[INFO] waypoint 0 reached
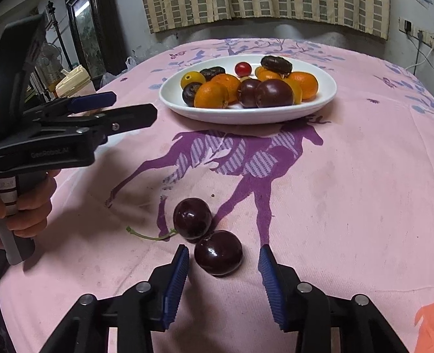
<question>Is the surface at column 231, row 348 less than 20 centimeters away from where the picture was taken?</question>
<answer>yep</answer>
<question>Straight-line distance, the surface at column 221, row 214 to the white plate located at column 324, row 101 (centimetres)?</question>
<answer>16.0</answer>
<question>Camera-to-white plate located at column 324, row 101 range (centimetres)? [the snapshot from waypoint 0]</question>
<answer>18.0</answer>
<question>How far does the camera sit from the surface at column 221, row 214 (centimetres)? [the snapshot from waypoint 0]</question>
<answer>14.9</answer>
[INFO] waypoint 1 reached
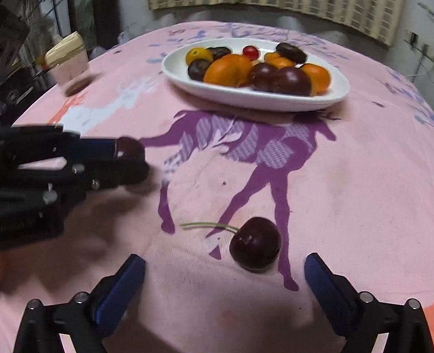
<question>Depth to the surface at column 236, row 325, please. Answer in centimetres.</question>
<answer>8.2</answer>
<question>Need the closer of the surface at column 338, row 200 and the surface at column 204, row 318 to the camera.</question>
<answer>surface at column 204, row 318</answer>
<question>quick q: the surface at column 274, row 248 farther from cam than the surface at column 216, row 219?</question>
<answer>nope</answer>
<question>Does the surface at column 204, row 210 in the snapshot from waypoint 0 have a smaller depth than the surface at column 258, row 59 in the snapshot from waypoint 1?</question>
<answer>yep</answer>
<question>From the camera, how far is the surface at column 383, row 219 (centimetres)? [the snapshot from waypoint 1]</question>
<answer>11.5</answer>
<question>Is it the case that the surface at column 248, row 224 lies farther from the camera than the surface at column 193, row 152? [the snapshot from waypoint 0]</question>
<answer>nope</answer>
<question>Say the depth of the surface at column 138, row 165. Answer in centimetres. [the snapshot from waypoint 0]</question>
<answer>20.9</answer>
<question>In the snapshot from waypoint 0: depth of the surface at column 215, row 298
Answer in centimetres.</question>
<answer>10.4</answer>
